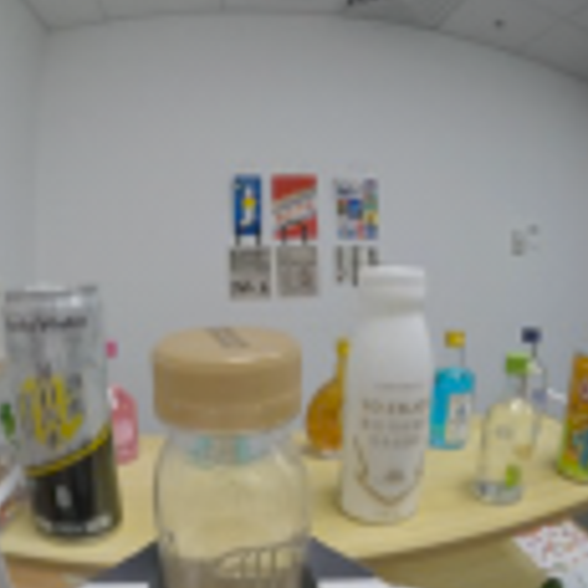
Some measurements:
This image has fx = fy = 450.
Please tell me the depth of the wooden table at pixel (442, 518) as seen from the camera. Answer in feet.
0.8 feet
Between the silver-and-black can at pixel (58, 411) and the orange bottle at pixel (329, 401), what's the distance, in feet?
0.7 feet
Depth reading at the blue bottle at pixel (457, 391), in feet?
1.1 feet
